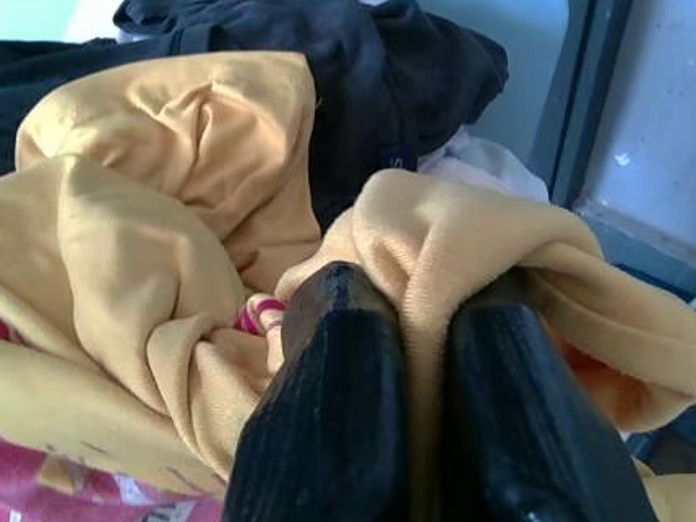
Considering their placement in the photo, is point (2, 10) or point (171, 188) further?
point (2, 10)

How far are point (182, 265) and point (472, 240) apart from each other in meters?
0.135

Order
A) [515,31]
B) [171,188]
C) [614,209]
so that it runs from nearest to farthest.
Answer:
[171,188] → [515,31] → [614,209]

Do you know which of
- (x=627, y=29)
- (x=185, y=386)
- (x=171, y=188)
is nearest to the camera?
(x=185, y=386)

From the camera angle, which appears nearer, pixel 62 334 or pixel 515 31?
pixel 62 334

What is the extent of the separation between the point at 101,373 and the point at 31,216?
6.8cm

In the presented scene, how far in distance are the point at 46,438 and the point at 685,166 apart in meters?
0.861

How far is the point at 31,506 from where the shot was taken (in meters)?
0.214

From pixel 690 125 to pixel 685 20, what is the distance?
137mm

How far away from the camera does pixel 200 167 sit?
25.7 cm

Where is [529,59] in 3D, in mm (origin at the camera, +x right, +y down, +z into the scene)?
(108, -121, 391)

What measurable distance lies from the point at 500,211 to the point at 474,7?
31.9 centimetres

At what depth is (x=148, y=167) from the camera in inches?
9.93

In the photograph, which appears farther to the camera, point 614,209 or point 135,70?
point 614,209

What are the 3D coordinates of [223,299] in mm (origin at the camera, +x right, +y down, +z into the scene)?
(-37, 11, 198)

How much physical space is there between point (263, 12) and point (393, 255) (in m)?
0.244

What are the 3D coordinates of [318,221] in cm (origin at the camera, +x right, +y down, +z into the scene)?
(-1.2, -1.6, 27.0)

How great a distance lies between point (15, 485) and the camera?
0.212 m

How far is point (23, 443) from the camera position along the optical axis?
200 millimetres

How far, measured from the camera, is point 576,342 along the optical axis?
9.8 cm

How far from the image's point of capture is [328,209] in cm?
27.1

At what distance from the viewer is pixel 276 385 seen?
0.068 metres

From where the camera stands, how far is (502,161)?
312 mm
